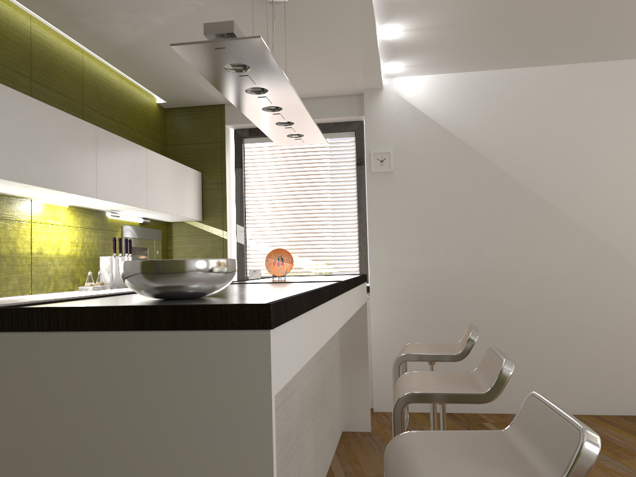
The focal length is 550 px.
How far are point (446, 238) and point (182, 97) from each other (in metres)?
2.51

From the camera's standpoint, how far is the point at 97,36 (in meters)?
3.43

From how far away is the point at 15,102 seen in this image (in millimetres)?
2559

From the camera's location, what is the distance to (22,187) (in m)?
2.71

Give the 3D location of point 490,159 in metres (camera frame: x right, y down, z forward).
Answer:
(1.39, -0.64, 4.44)

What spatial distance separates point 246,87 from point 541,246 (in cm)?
295

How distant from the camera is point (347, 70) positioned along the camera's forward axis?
13.6ft

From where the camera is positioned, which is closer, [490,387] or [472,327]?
[490,387]

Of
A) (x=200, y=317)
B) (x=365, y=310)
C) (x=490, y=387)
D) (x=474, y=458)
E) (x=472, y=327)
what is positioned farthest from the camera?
(x=365, y=310)

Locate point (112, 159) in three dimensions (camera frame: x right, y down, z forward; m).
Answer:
(-1.27, -0.49, 3.41)

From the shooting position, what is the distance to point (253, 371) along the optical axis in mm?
1141

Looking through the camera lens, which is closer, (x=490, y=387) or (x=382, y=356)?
(x=490, y=387)

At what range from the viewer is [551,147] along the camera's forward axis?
4.37m

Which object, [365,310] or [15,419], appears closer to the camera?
[15,419]

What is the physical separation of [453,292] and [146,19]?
2968mm

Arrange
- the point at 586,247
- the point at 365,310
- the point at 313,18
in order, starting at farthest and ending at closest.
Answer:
1. the point at 586,247
2. the point at 365,310
3. the point at 313,18

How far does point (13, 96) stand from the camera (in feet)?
8.37

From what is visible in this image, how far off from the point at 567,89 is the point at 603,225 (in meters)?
1.12

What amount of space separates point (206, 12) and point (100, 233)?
1701mm

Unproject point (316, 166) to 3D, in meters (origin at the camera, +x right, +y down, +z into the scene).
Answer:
(-0.01, -0.65, 4.98)

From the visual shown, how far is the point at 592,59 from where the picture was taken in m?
4.29

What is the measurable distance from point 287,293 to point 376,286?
9.78 feet

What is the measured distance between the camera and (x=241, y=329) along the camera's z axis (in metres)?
1.15
